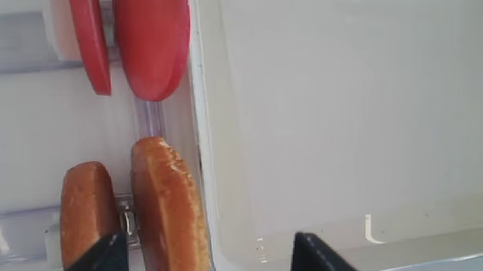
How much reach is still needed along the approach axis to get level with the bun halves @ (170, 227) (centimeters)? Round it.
5 centimeters.

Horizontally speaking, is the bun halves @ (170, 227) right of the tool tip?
No.

